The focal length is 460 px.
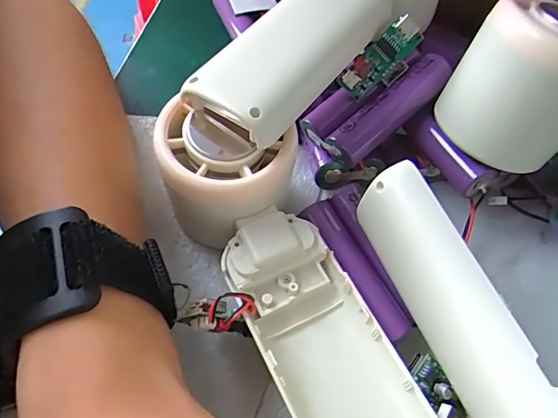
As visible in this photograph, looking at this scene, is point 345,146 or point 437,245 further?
point 345,146

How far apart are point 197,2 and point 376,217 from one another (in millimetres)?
240

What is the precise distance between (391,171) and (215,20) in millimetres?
207

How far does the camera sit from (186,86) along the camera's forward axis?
16.9 cm

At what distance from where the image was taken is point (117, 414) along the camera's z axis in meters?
0.116

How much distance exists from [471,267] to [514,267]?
8.5 cm

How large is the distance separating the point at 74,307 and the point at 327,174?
0.436ft

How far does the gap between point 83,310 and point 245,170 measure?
74mm

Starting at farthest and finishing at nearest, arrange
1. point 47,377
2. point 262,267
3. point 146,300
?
point 262,267 → point 146,300 → point 47,377

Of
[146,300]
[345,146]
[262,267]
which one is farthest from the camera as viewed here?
[345,146]

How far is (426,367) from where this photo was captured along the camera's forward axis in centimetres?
16.8

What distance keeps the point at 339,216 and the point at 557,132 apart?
0.094m

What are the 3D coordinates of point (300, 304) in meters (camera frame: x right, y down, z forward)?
(0.009, 0.037, 0.179)

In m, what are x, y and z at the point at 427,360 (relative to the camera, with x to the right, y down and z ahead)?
(0.055, 0.056, 0.169)

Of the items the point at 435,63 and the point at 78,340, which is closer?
the point at 78,340

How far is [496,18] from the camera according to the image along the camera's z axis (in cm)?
18.1

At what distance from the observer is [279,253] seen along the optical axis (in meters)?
0.176

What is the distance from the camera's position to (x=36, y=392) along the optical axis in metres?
0.116

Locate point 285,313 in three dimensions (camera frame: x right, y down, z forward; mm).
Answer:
(3, 41, 178)

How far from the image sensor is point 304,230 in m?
0.183

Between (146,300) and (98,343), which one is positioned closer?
(98,343)

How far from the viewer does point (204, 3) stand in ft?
1.079

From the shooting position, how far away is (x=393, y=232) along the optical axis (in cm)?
16.9
